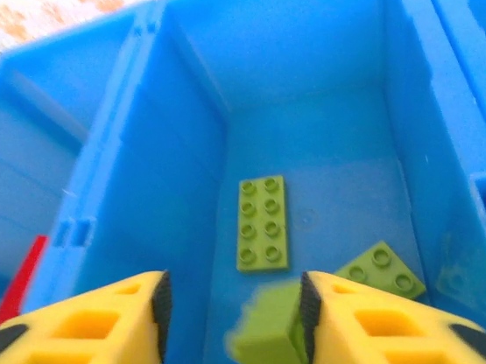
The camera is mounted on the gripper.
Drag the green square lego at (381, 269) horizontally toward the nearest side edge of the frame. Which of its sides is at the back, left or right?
left
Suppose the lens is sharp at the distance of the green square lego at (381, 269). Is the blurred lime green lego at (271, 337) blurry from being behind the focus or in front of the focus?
in front of the focus
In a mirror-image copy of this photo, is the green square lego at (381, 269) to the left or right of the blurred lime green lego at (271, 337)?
left
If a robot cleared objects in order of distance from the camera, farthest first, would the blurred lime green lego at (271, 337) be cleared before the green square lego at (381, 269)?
no
